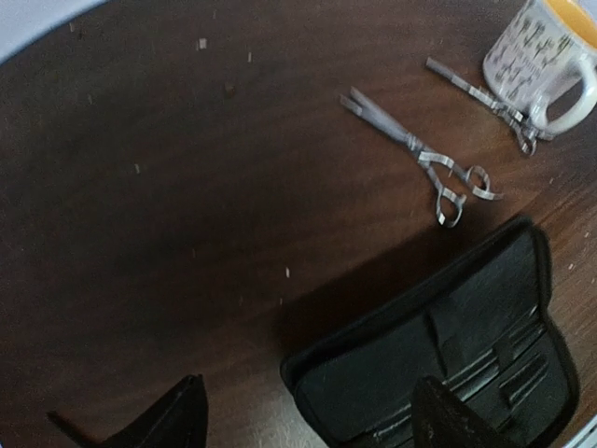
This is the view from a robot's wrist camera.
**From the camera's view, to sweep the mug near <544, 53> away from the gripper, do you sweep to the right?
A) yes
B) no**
A

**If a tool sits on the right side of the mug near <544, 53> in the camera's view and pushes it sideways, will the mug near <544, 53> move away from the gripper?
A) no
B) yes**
A

